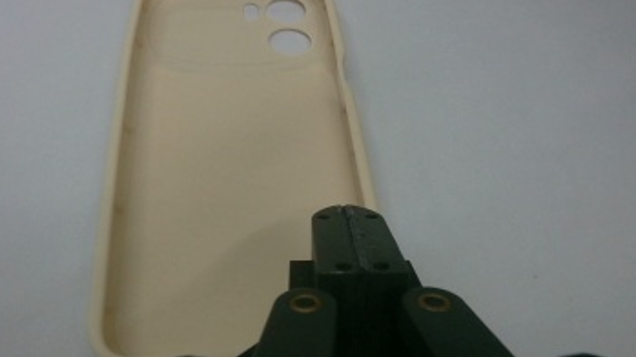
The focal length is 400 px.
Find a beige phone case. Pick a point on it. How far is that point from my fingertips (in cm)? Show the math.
Where the fingertips would meet: pixel (344, 238), depth ≈ 11.4 cm
Beige phone case: pixel (237, 153), depth ≈ 14.0 cm
Forward = object depth − fingertip depth = 14.0 − 11.4 = 2.6 cm
Right of the fingertips ≈ -3.6 cm
Down from the fingertips ≈ -2.8 cm
Straight-line distance = √(forward² + right² + down²) = √(2.6² + (-3.6)² + (-2.8)²) = 5.2 cm
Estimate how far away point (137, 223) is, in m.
0.127
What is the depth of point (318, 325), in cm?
6.3
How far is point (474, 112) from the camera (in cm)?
15.4
